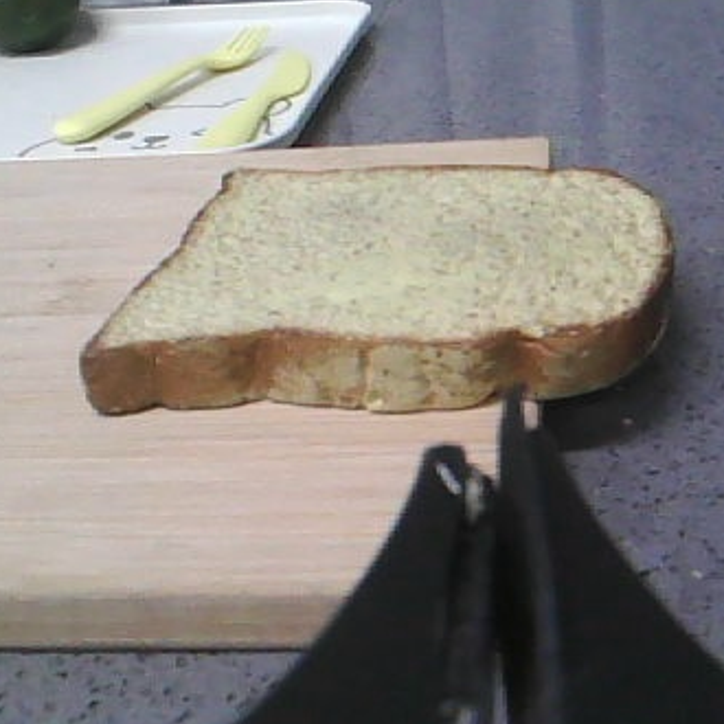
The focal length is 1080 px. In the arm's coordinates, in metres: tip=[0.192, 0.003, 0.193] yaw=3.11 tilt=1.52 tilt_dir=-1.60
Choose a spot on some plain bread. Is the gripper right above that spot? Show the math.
Plain bread: at (400, 288)
Going straight down, the gripper lands: below the image
Gap right in the image ≈ -0.027 m
Gap up in the image ≈ 0.151 m
Image right, in the arm's axes = (cos(yaw), sin(yaw)) = (cos(3.11), sin(3.11)) = (-1.000, 0.032)
Image up, in the arm's axes = (-sin(yaw), cos(yaw)) = (-0.032, -1.000)
Move = gap right × image right + gap up × image up = -0.027 × (-1.000, 0.032) + 0.151 × (-0.032, -1.000) = (0.022, -0.152) m
Target = tip + move = (0.192, 0.003) + (0.022, -0.152) = (0.214, -0.149) m
Length of the move = √(0.022² + (-0.152)²) = 0.154 m
Lined up (within 0.02 m)? 0.154 ≥ 0.02, so no
